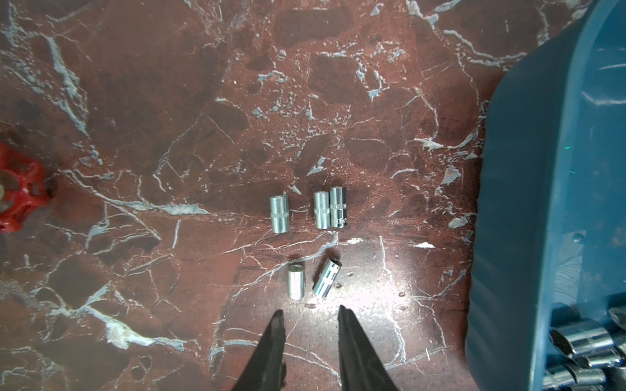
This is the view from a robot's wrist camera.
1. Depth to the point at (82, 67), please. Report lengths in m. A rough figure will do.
Approximately 0.16 m
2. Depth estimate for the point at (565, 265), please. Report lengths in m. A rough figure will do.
Approximately 0.15 m
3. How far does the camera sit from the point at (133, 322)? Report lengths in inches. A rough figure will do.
Approximately 7 in
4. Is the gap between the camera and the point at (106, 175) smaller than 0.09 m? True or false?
False
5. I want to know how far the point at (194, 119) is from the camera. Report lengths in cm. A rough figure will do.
Approximately 16 cm
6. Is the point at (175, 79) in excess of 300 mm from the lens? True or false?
False
